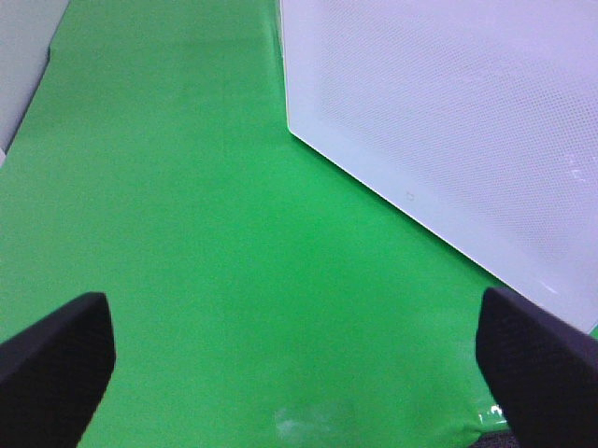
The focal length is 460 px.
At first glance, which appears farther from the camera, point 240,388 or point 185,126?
point 185,126

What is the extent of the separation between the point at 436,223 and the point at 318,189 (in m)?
0.134

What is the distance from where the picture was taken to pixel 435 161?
0.376m

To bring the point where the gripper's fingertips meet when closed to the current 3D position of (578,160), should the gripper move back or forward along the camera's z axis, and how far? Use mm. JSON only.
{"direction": "forward", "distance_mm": 157}

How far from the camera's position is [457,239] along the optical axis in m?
0.408

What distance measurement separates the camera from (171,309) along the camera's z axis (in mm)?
414

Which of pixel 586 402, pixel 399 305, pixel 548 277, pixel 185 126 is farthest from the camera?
pixel 185 126

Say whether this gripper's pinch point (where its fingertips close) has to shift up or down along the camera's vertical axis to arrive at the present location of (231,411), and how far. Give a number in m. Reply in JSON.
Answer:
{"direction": "down", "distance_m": 0.127}

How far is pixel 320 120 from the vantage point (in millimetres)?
477

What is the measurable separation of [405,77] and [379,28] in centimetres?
4.2

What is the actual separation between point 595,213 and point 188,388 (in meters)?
0.316

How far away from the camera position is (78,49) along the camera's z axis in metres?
0.700

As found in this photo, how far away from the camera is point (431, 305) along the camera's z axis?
40.5 cm

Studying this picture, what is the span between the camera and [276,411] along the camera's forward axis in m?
0.354

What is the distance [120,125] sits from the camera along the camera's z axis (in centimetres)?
58.2

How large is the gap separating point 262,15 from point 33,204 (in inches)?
17.69

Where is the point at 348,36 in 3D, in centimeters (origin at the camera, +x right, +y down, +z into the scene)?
(4.2, -13.6, 37.7)

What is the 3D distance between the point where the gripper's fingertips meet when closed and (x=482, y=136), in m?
0.255

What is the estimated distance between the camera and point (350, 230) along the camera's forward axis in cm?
46.2

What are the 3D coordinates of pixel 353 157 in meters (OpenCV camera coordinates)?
(0.057, -0.047, 0.467)

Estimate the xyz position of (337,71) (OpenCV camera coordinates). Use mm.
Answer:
(36, -118, 411)

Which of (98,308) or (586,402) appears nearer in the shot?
(586,402)

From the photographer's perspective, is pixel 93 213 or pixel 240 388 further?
pixel 93 213

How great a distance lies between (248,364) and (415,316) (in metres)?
0.147

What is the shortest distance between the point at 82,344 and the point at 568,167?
0.286m

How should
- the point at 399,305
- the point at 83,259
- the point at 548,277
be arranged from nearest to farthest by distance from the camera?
the point at 548,277, the point at 399,305, the point at 83,259

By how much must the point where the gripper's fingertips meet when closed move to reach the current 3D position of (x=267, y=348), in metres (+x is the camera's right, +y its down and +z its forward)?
(-0.025, 0.089, 0.265)
